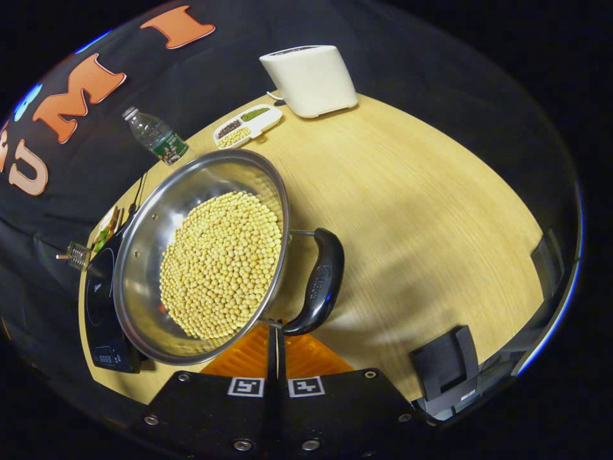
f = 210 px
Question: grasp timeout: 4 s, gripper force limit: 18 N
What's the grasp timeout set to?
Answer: 4 s

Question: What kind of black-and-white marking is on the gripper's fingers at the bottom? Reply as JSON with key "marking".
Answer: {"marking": "square fiducial tags"}

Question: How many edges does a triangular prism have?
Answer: A triangular prism has nine edges.

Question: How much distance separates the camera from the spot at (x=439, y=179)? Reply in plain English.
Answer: Depth: 0.189 metres.

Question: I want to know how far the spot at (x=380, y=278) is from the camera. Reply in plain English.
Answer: Roughly 0.163 metres.

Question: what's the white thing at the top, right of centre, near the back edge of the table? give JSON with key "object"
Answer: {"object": "toaster"}

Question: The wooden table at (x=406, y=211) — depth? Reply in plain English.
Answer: I'd say 0.184 metres.

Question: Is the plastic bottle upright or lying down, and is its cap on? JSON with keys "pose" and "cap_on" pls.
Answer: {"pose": "upright", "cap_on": true}

